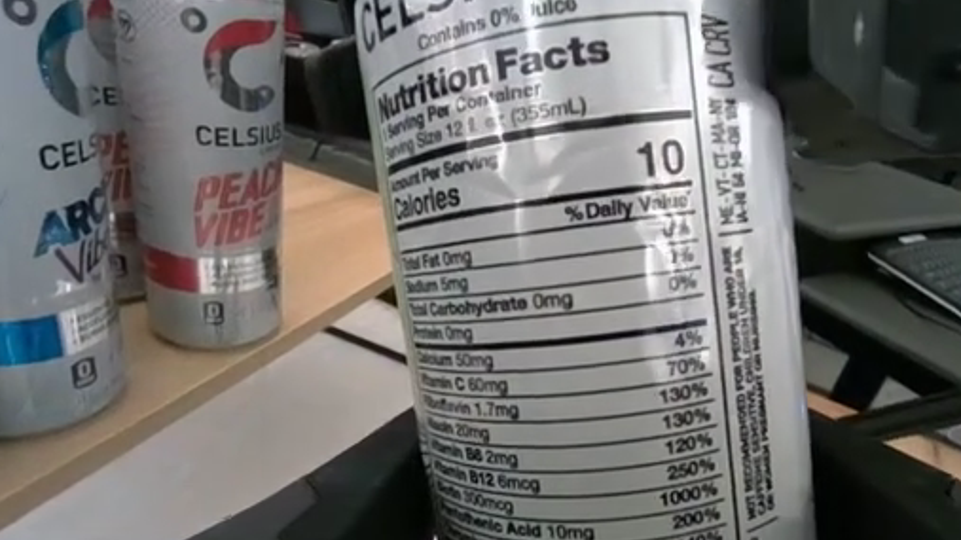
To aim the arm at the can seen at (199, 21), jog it 12.8 cm to the left and 8.1 cm up.
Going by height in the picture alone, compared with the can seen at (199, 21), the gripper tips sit lower.
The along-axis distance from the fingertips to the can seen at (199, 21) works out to 13.5 cm.
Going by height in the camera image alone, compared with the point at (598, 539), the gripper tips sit higher.
